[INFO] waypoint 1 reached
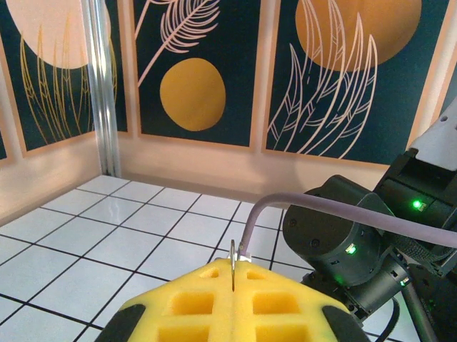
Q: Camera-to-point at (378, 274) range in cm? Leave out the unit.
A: 22.9
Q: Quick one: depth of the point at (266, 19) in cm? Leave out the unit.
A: 60.7
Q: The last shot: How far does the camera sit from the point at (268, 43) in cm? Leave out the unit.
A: 62.4
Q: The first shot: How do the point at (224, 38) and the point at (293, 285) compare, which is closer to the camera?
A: point at (293, 285)
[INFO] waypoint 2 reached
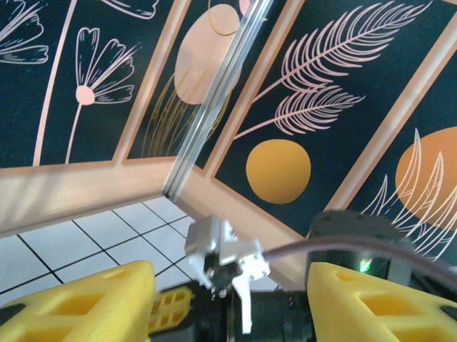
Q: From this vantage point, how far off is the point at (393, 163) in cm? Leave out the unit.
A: 65.1
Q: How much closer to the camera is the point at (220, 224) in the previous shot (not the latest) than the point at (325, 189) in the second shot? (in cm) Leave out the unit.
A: 14.4
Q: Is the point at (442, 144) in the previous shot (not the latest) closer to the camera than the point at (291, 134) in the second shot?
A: yes
